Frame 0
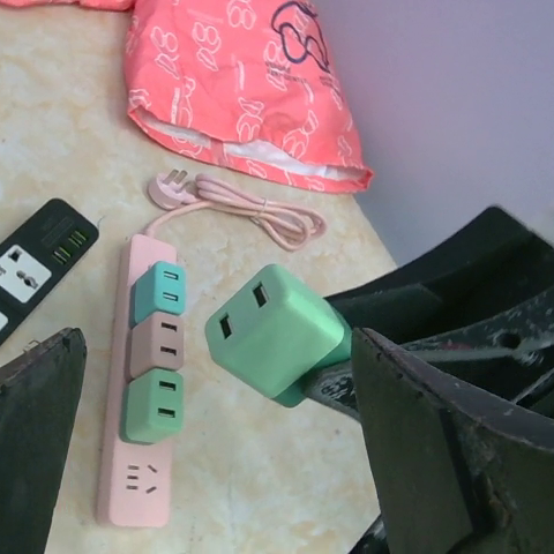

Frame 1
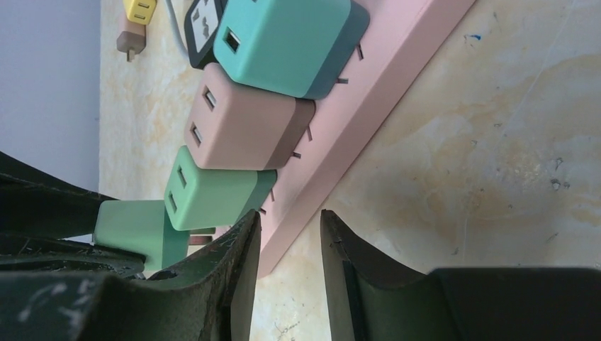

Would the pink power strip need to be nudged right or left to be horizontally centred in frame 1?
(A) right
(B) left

(B) left

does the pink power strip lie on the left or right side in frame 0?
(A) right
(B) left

(B) left

